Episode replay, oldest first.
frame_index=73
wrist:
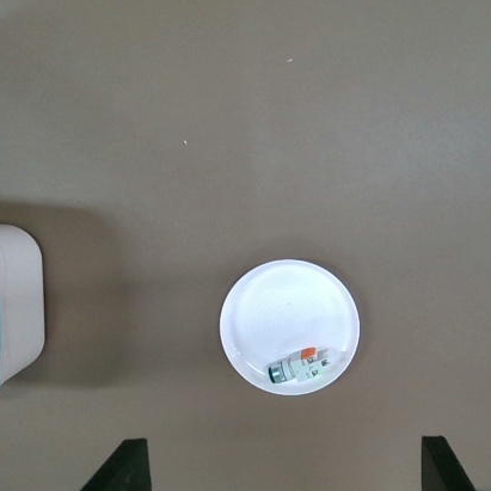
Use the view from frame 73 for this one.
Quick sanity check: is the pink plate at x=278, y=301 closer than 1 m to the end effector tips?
yep
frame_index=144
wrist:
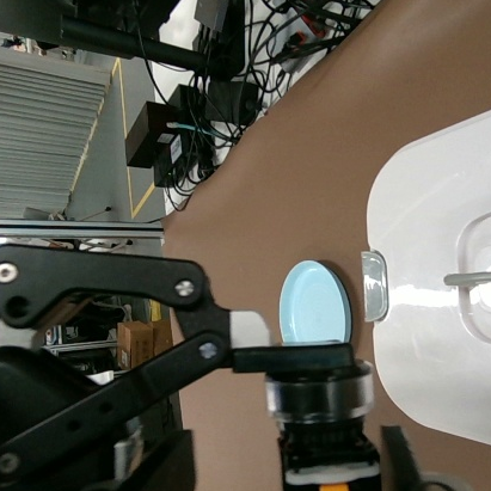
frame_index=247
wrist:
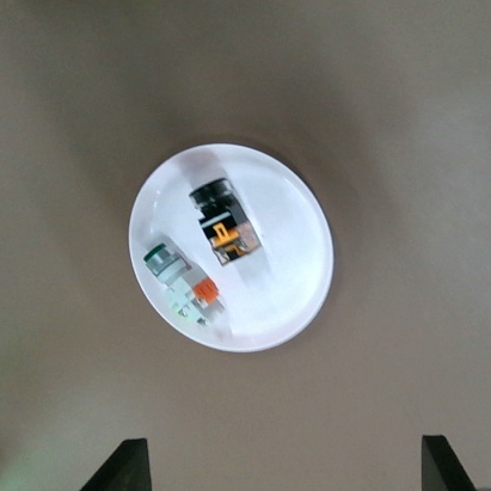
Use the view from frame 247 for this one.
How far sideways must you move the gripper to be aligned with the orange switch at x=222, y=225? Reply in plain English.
The lateral move that lines the hand up with the orange switch at x=222, y=225 is 0.061 m to the left.
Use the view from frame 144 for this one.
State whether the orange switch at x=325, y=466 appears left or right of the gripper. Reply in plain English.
The orange switch at x=325, y=466 lies to the gripper's right.
